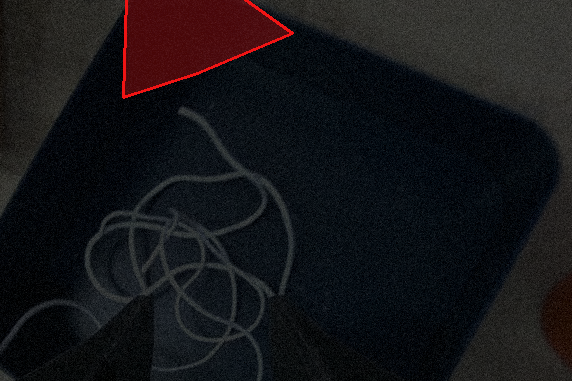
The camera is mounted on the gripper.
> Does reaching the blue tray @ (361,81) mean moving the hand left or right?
Right.
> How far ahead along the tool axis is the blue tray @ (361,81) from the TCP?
11 cm.
